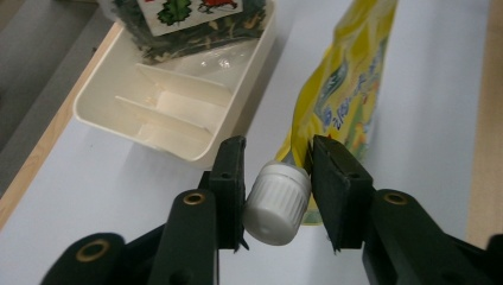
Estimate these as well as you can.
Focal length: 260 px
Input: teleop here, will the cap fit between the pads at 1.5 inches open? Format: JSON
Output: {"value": true}
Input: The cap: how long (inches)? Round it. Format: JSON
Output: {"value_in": 1}
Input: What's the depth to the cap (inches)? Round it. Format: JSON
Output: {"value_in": 3}
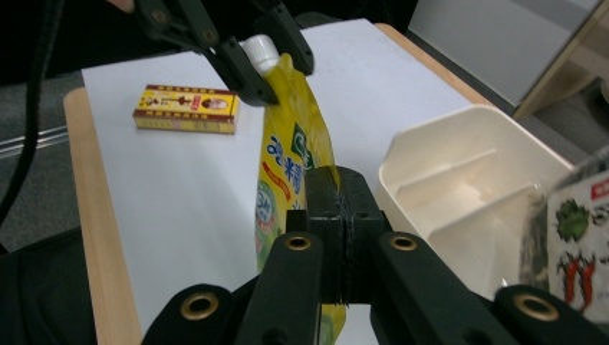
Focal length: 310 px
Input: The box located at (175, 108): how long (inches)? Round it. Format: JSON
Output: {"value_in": 5}
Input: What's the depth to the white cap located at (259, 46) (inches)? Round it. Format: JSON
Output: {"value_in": 7}
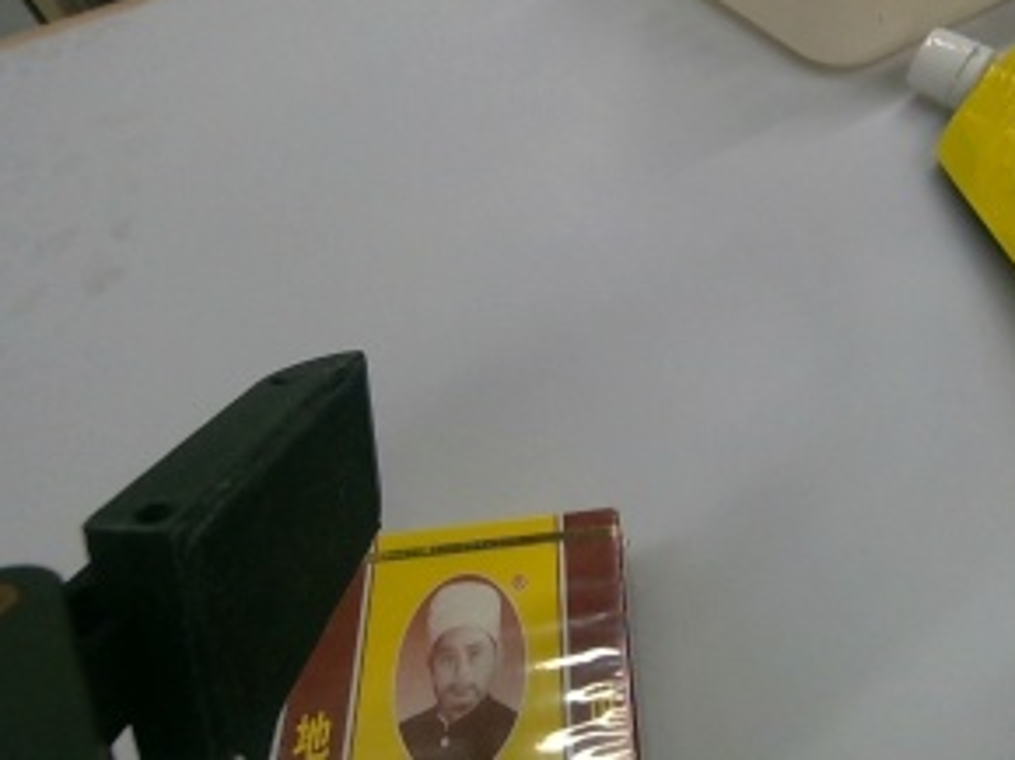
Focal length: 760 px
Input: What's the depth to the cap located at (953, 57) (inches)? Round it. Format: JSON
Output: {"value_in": 9}
